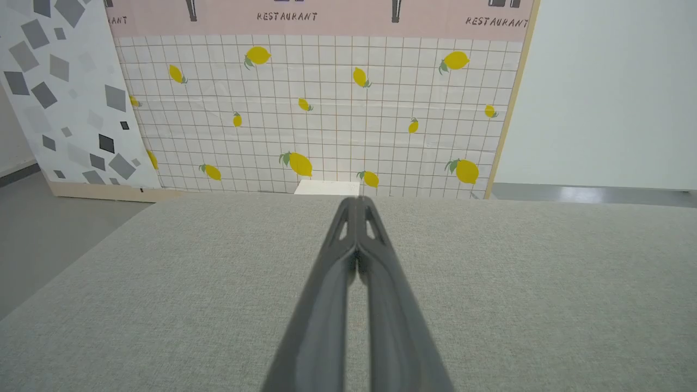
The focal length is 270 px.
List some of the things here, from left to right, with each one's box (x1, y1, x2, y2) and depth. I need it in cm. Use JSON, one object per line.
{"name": "white board", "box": [0, 0, 161, 188], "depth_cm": 85.6}
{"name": "lemon print backdrop board", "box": [107, 0, 537, 199], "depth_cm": 82.3}

